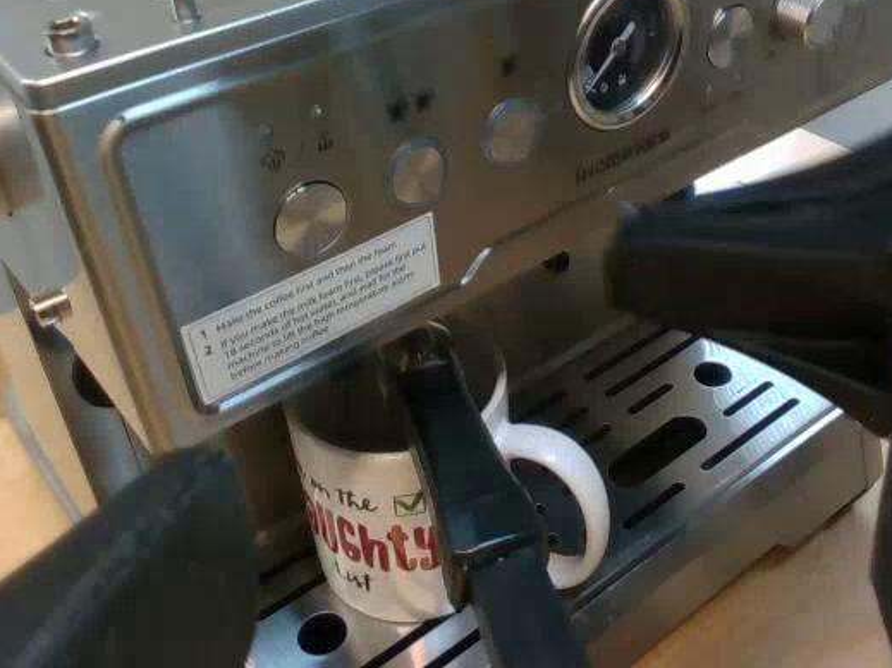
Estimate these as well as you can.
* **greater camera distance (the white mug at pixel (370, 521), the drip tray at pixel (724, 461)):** drip tray
